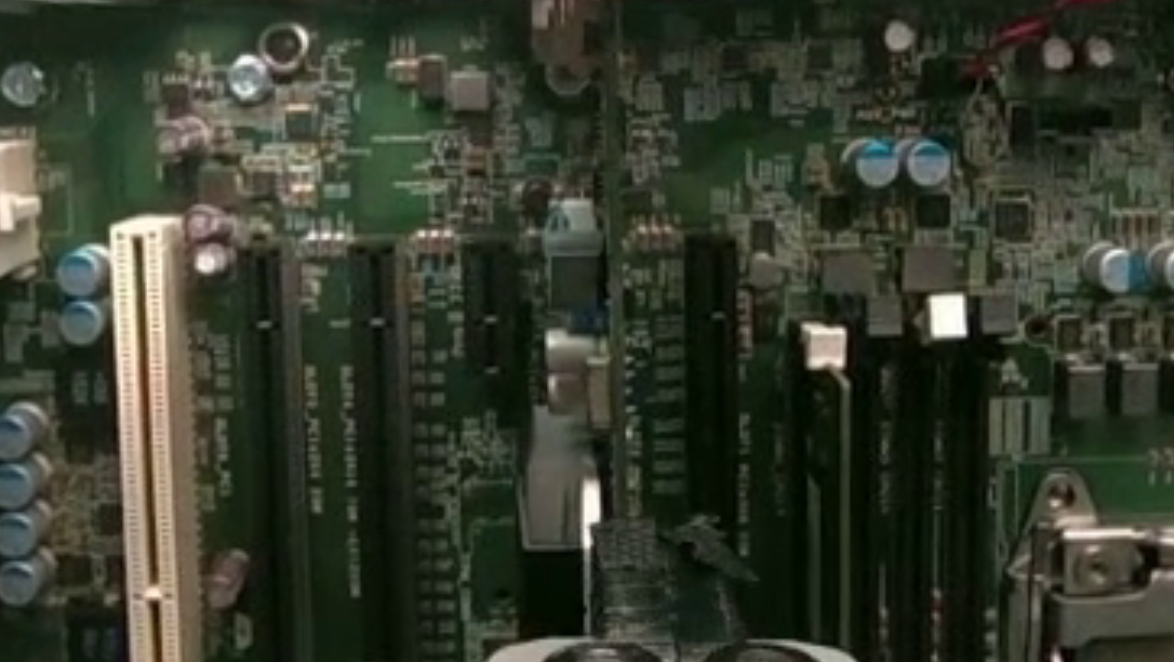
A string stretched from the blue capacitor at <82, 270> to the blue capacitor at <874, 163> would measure 6 in.
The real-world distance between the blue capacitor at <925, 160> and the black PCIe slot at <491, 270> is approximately 3 in.
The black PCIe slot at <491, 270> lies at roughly 9 in from the camera.
